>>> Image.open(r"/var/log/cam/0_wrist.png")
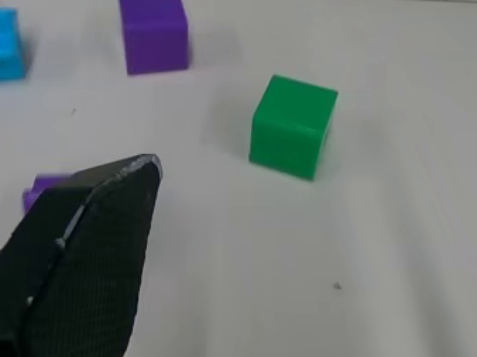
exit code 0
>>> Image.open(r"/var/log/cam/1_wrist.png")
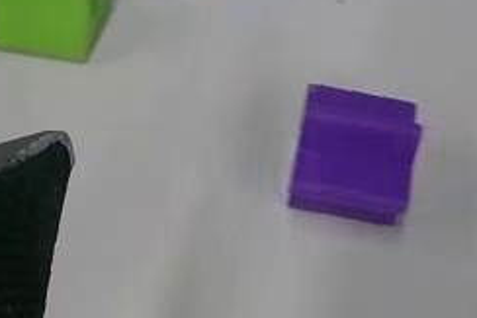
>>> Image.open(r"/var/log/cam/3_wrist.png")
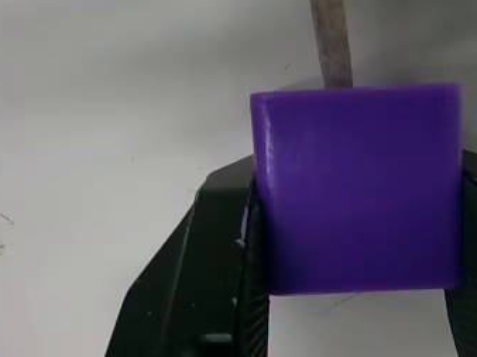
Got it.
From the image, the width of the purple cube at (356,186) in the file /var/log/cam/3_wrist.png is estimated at 2.8 centimetres.
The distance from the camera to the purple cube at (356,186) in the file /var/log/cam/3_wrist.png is 7.5 centimetres.
